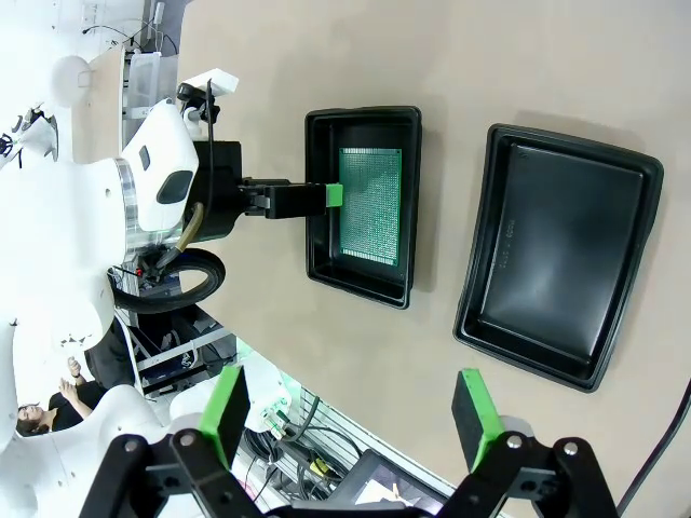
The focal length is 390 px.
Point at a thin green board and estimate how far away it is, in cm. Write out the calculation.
Location: (368, 169)
Edge pixels: (370, 148), (370, 259)
Apparent size = 259 - 148 = 111 px
Real size ~ 11.9 cm
Depth = focal length * real size / apparent size = 390 * 11.9 / 111 = 41.8 cm
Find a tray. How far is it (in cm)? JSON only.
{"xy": [569, 202], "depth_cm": 27.0}
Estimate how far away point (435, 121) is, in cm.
33.0
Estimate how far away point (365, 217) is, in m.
0.41
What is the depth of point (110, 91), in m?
1.28
